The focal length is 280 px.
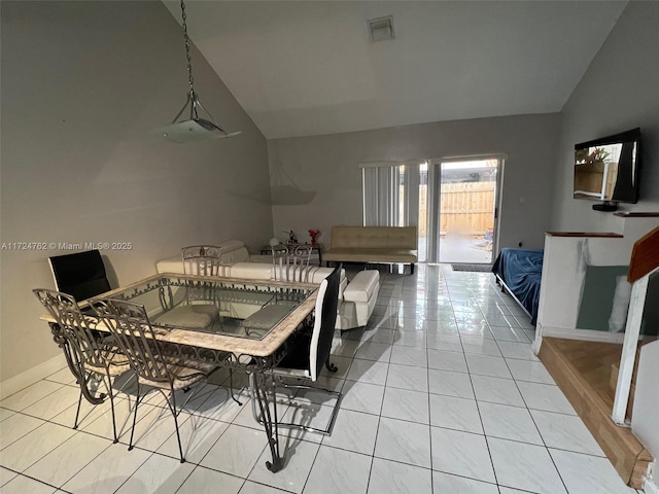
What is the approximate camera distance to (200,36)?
3.53 meters

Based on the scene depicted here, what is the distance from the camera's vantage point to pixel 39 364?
87.3 inches

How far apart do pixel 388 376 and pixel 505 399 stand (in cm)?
74

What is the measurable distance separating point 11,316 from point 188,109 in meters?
2.74

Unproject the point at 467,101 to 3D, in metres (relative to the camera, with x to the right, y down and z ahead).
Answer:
(2.01, -2.12, 4.12)

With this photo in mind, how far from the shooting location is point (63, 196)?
7.58ft

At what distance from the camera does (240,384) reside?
210cm

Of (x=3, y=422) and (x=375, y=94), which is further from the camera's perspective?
(x=375, y=94)

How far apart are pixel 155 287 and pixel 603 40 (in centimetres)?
514

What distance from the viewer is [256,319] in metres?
1.73

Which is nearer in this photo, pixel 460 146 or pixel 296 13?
pixel 296 13

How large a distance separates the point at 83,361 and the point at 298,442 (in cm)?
131

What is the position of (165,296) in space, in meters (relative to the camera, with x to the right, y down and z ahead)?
(-1.26, 0.38, 2.17)

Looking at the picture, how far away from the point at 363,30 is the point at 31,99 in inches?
123

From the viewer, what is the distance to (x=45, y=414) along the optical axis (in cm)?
185

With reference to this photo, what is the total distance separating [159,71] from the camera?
315 centimetres

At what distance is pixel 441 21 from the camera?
3016 millimetres

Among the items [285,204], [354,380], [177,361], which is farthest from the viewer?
[285,204]

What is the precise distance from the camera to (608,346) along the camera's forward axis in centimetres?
207

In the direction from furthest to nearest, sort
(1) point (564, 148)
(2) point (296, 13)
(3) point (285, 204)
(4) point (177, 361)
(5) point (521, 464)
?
(3) point (285, 204), (1) point (564, 148), (2) point (296, 13), (4) point (177, 361), (5) point (521, 464)

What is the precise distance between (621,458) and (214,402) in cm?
223

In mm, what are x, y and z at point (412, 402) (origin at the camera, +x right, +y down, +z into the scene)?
(535, 1006, 1828)
